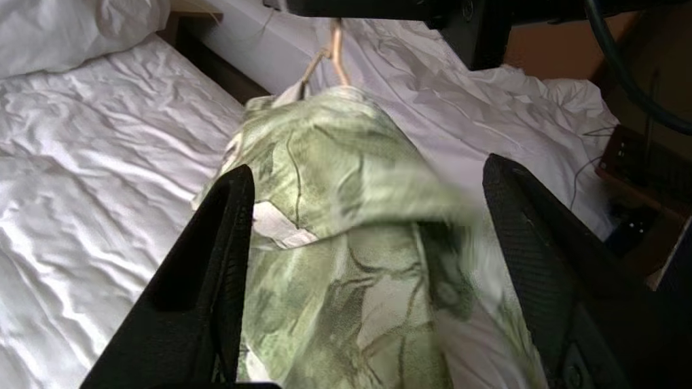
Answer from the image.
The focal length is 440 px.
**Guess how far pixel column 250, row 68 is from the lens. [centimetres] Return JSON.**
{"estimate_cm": 179.4}

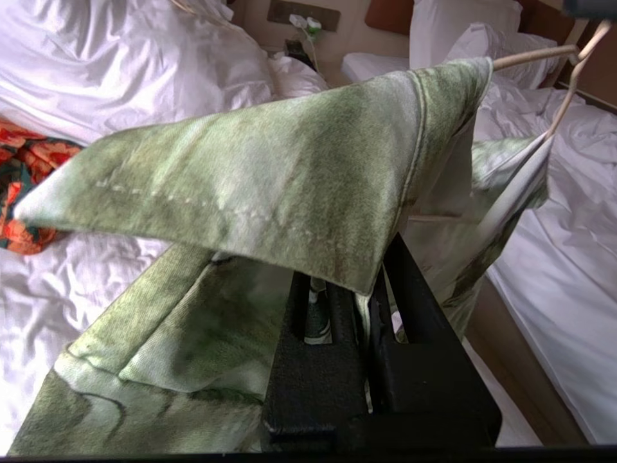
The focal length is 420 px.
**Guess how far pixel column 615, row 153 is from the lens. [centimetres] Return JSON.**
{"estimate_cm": 146.8}

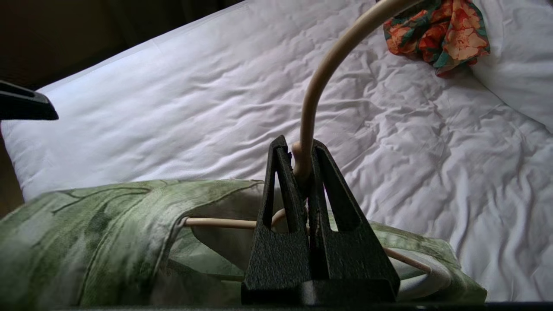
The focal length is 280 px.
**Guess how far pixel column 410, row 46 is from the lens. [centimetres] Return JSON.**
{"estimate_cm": 74.0}

